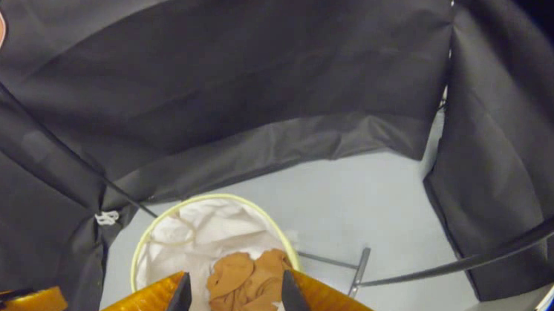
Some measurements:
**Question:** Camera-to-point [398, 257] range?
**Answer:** 0.684 m

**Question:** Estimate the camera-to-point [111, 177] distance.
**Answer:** 0.745 m

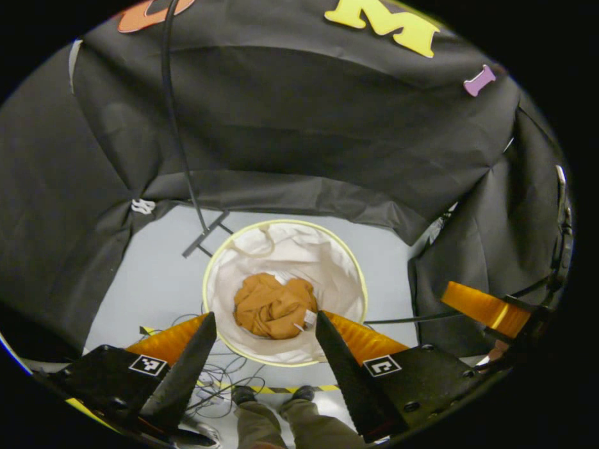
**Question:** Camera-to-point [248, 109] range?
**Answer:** 0.502 m

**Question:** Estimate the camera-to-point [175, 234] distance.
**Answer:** 0.857 m

